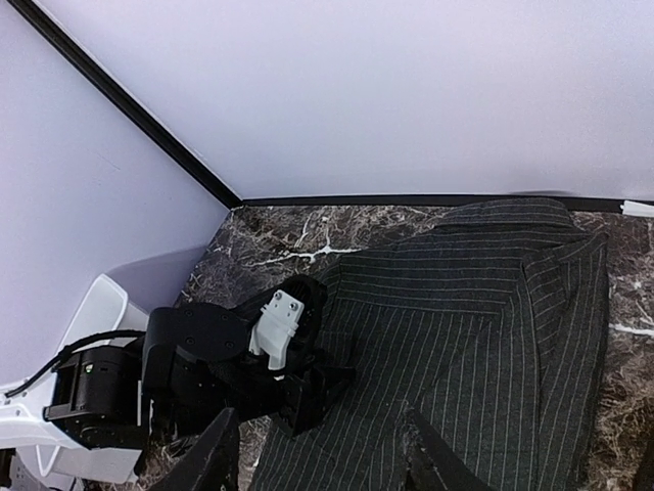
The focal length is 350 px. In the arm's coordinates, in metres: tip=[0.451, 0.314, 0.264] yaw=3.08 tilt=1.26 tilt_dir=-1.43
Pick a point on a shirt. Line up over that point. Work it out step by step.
Shirt: at (481, 339)
Going straight down, the gripper lands at: (469, 467)
Error right in the picture: about 0.036 m
Error up in the picture: about 0.118 m
Picture right, in the arm's axes = (cos(yaw), sin(yaw)) = (cos(3.08), sin(3.08)) = (-0.998, 0.062)
Picture up, in the arm's axes = (-sin(yaw), cos(yaw)) = (-0.062, -0.998)
Move = error right * picture right + error up * picture up = 0.036 * (-0.998, 0.062) + 0.118 * (-0.062, -0.998) = (-0.043, -0.116) m
New position = tip + move = (0.451, 0.314) + (-0.043, -0.116) = (0.408, 0.198) m
Length of the move = sqrt((-0.043)^2 + (-0.116)^2) = 0.124 m
Lined up before moving (within 0.02 m)? 0.124 >= 0.02, so no
